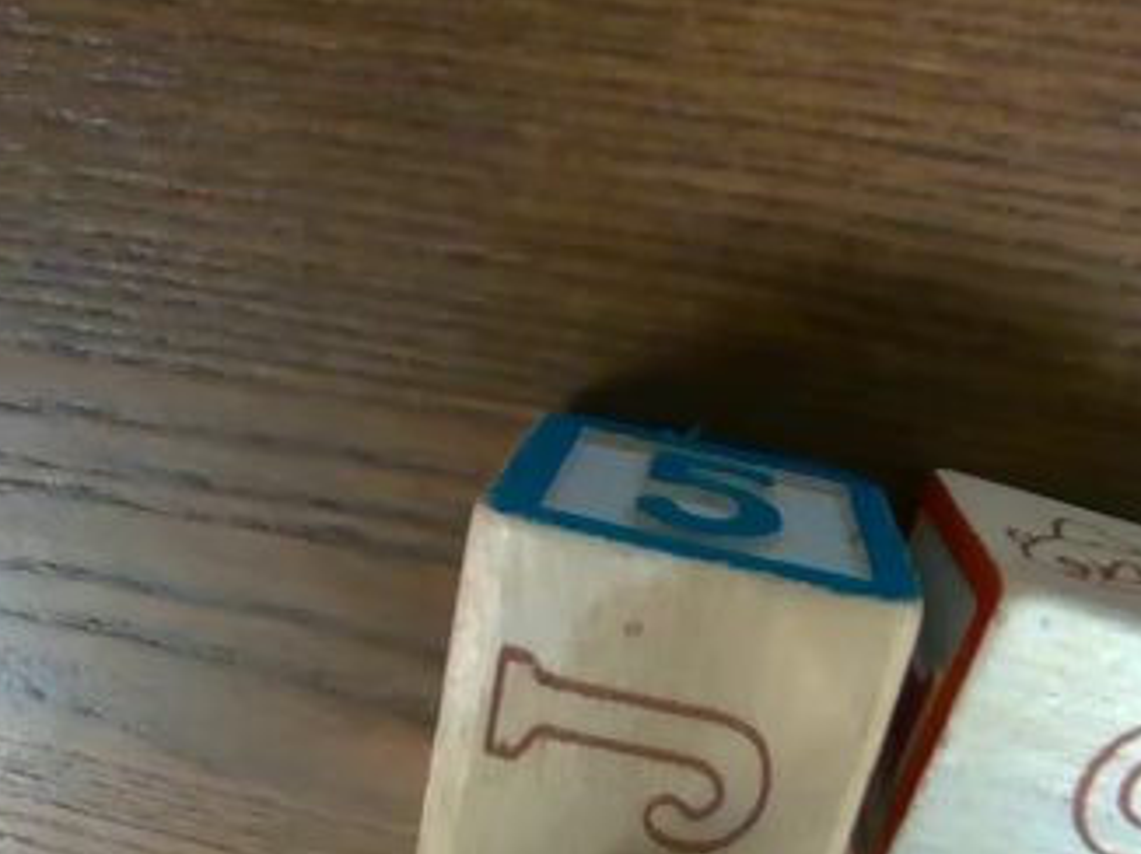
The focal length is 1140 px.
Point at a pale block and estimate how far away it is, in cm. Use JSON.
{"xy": [687, 589], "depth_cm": 7.3}
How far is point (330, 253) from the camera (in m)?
0.10
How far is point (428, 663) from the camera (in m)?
0.11
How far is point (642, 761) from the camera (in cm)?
7.6
